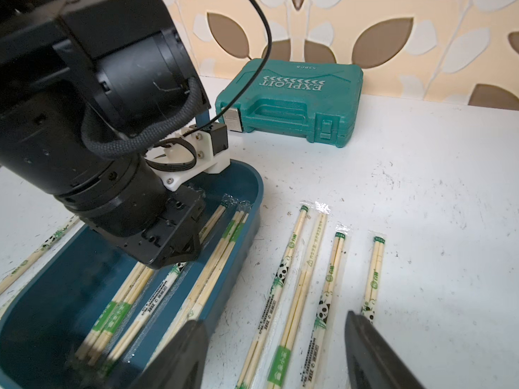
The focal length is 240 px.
Of the two sideways gaps around the smooth plastic tray seen at <52, 313>, is the gap to the left border the larger one? No
Turning the photo upside down by flipping it top to bottom, on which side would the smooth plastic tray seen at <52, 313> appear, left or right? Left
